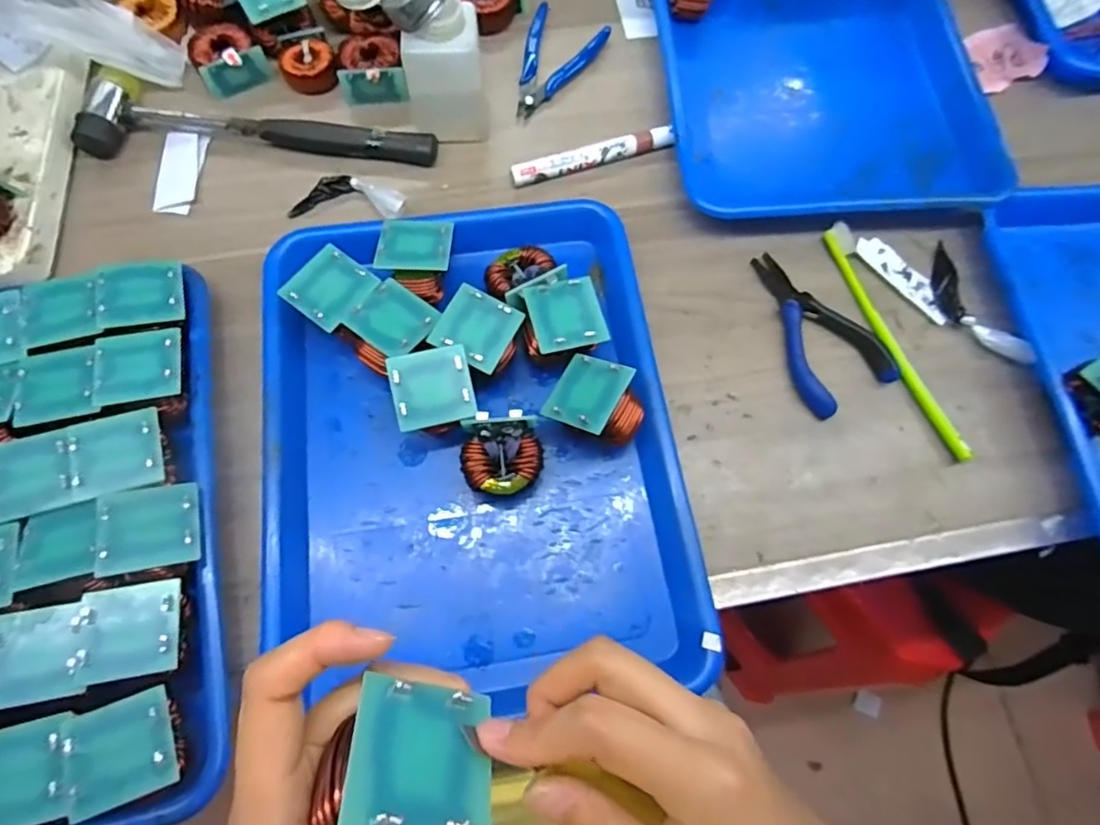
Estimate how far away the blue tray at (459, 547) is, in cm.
37.3
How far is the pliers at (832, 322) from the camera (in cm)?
41.7
